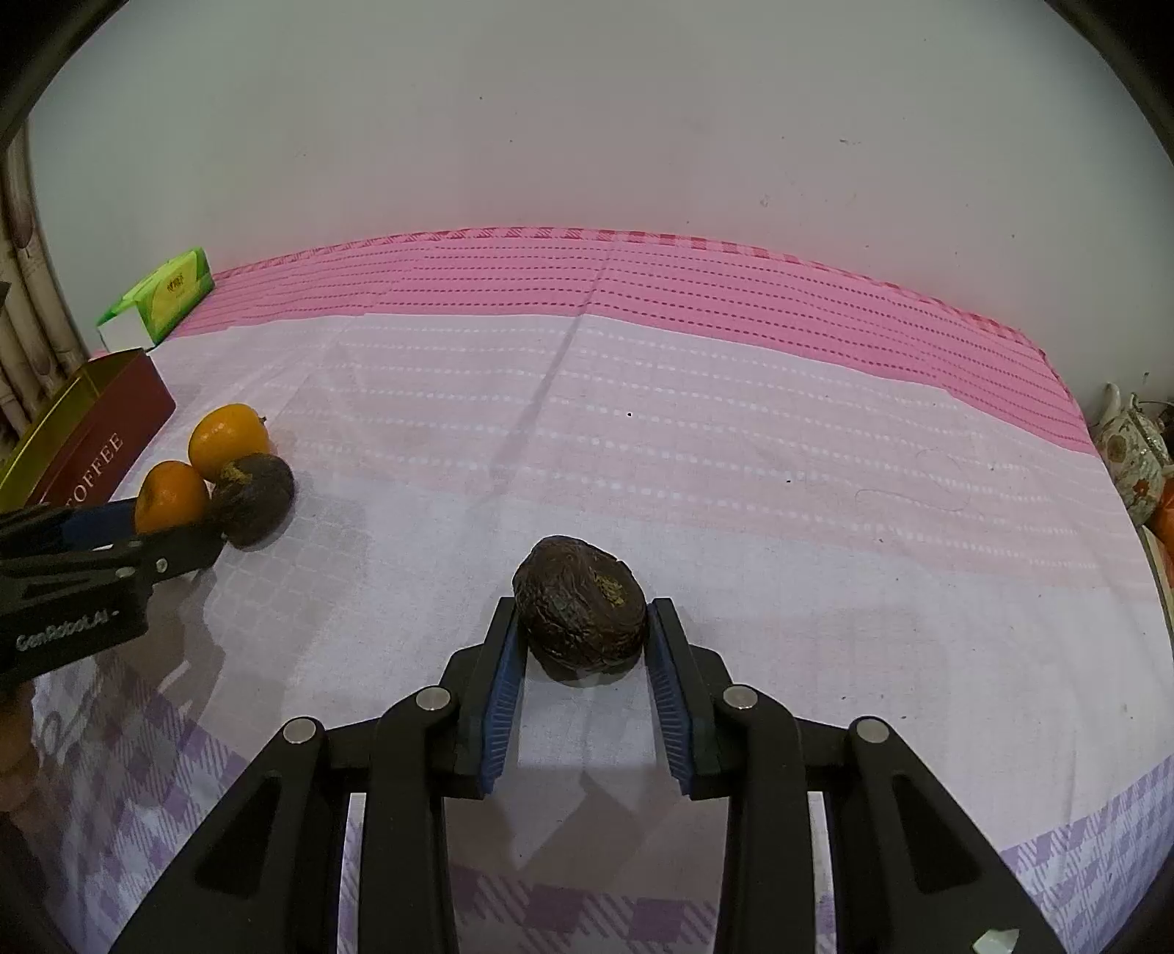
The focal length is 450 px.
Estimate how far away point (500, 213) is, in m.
0.337
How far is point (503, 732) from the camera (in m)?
0.083
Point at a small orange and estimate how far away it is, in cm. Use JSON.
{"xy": [234, 432], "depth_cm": 14.4}
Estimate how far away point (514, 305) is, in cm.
25.3
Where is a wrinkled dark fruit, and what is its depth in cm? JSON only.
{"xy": [580, 604], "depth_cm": 10.6}
